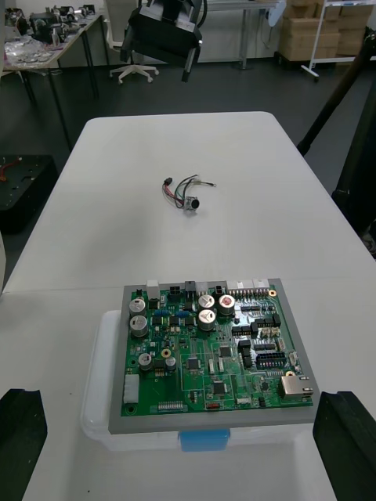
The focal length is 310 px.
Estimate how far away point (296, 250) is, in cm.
62.7
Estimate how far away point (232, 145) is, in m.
0.996
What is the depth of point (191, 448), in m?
0.322
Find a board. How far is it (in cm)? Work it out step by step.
Location: (218, 368)
Edge pixels: (126, 350), (293, 344)
Span in pixels = √((293 - 126)² + (350 - 344)²) = 167 px
Actual span ≈ 17.1 cm
Distance = focal length × actual span / span in pixels = 310 × 17.1 / 167 = 31.7 cm
